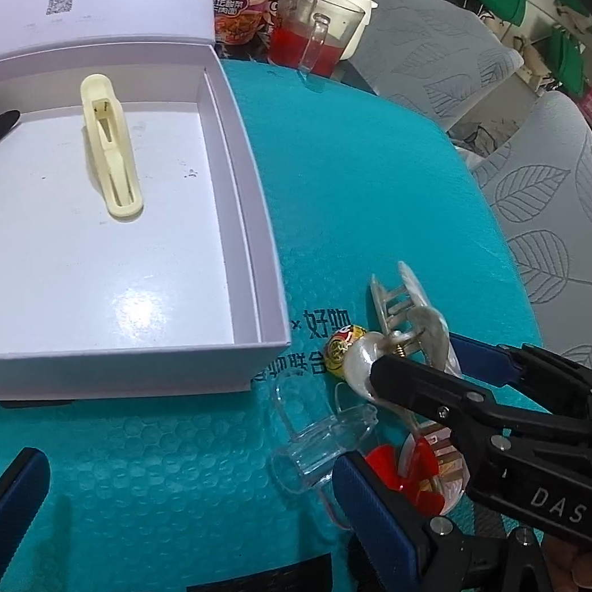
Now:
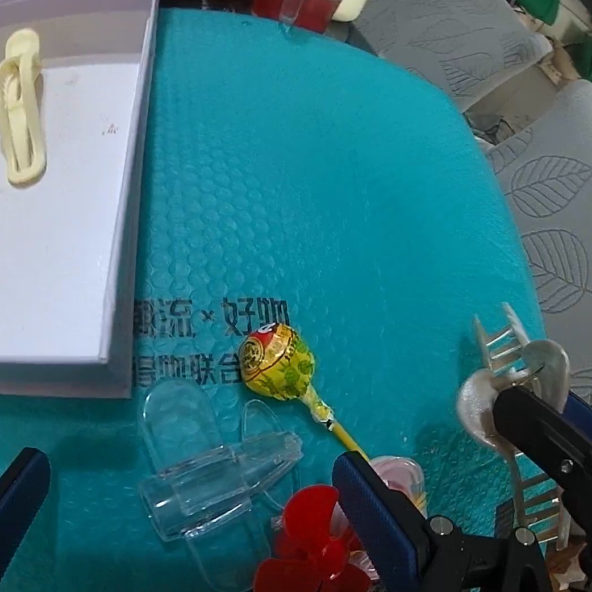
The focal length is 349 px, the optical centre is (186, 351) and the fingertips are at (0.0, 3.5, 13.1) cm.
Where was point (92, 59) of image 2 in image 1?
[155, 106]
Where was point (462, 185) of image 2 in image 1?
[458, 204]
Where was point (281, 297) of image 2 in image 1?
[343, 307]
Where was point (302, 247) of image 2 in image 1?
[351, 267]
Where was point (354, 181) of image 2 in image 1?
[377, 211]
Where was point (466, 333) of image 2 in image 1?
[477, 327]
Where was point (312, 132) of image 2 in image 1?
[340, 171]
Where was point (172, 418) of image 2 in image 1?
[283, 402]
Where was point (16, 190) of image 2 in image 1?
[119, 222]
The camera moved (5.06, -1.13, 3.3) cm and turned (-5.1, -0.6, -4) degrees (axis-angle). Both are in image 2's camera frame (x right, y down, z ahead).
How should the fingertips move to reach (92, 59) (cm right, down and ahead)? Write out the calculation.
In image 1: (155, 106)
Lens distortion: too large to triangulate
Depth by eye ≈ 16.1 cm
Right of the camera ≈ -6.1 cm
Down from the camera ≈ -18.9 cm
From the fingertips = (right, down, depth) - fingertips = (-6.1, -18.9, 16.1) - (0.0, 3.5, 13.1) = (-6.1, -22.4, 3.0) cm
Would the fingertips close on that exact spot? no
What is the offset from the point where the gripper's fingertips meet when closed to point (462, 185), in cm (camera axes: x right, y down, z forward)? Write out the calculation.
In image 1: (458, 204)
Lens distortion: too large to triangulate
Depth by eye ≈ 17.2 cm
Right of the camera ≈ 20.0 cm
Down from the camera ≈ -12.0 cm
From the fingertips = (right, down, depth) - fingertips = (20.0, -12.0, 17.2) - (0.0, 3.5, 13.1) = (20.0, -15.5, 4.1) cm
Would the fingertips close on that exact spot? no
